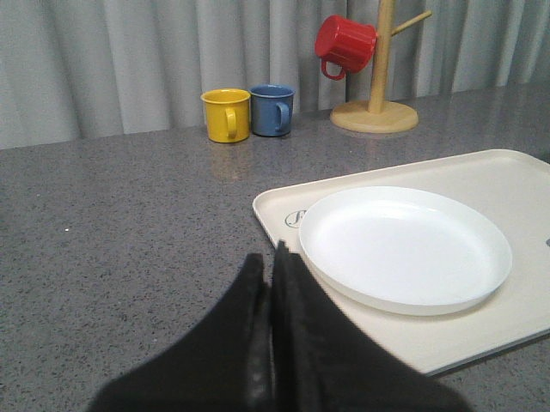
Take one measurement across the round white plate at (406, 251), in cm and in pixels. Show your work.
Actual size: about 17.7 cm
Edges: (299, 231), (509, 269)
Apparent size = sqrt((509 - 299)^2 + (269 - 231)^2) = 213 px
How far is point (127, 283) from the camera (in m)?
0.367
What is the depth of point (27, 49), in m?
0.603
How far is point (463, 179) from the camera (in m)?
0.528
